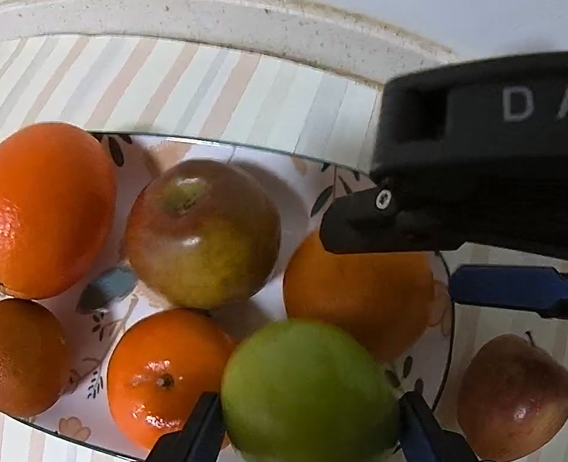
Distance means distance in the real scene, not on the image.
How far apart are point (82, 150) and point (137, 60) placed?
5.27 inches

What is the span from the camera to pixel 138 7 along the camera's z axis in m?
0.213

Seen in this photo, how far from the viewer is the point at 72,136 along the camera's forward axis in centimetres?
13.5

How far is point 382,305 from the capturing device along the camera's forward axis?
5.10 inches

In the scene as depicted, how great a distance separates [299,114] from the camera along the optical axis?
0.223m

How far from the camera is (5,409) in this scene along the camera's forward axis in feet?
0.373

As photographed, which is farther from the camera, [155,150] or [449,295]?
[155,150]

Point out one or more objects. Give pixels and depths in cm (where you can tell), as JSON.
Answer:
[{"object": "green apple", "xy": [307, 411], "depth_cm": 8.4}, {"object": "red apple", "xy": [516, 399], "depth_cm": 12.4}, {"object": "red-green apple", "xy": [202, 234], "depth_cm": 12.9}, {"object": "floral plate", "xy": [187, 153]}]

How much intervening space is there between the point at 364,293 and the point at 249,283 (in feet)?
0.144

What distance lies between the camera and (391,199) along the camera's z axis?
0.088 metres

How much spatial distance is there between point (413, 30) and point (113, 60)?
0.206m

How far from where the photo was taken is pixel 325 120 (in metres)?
0.223

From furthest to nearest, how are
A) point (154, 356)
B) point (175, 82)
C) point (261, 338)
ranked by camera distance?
point (175, 82)
point (154, 356)
point (261, 338)

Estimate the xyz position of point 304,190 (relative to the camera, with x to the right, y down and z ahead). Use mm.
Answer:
(10, -21, 187)

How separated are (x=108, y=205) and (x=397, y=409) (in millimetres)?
140

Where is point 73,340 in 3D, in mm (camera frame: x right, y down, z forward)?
(-113, 52, 165)

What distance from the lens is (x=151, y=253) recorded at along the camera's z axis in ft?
0.433

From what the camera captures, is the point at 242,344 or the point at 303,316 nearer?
the point at 242,344
